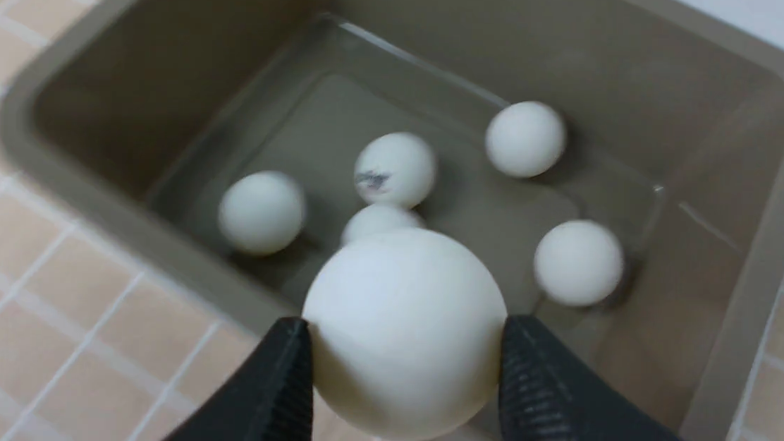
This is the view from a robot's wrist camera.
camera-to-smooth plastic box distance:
39 centimetres
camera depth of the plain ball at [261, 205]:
30 centimetres
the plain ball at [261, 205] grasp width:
4 centimetres
